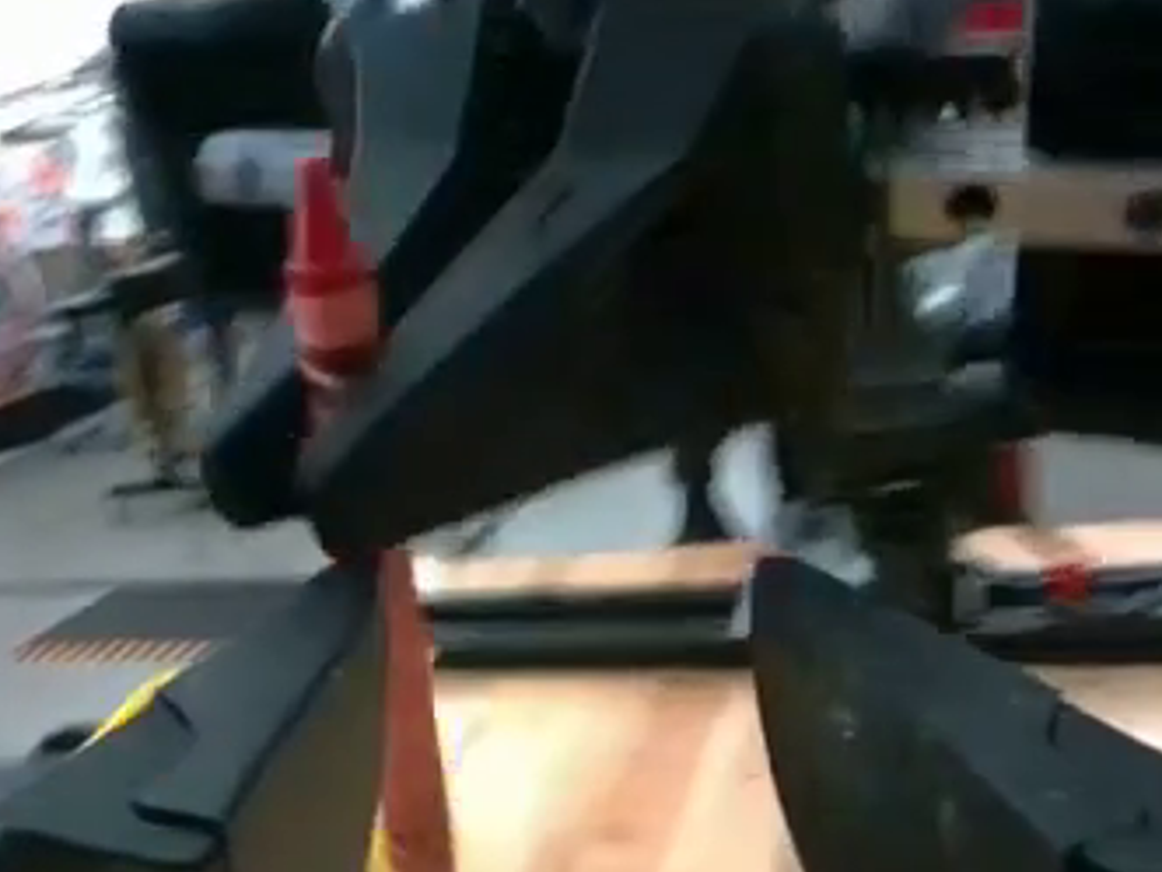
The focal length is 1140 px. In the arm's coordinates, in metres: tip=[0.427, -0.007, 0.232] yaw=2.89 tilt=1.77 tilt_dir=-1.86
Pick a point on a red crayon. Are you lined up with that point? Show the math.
Red crayon: at (334, 309)
Spot straight below the gripper: below the image
Error right in the image ≈ -0.019 m
Error up in the image ≈ 0.014 m
Image right, in the arm's axes = (cos(yaw), sin(yaw)) = (cos(2.89), sin(2.89)) = (-0.969, 0.249)
Image up, in the arm's axes = (-sin(yaw), cos(yaw)) = (-0.249, -0.969)
Move = error right · image right + error up · image up = -0.019 · (-0.969, 0.249) + 0.014 · (-0.249, -0.969) = (0.015, -0.018) m
Target = tip + move = (0.427, -0.007) + (0.015, -0.018) = (0.442, -0.025) m
Length of the move = √(0.015² + (-0.018)²) = 0.023 m
Lined up (within 0.02 m)? 0.023 ≥ 0.02, so no
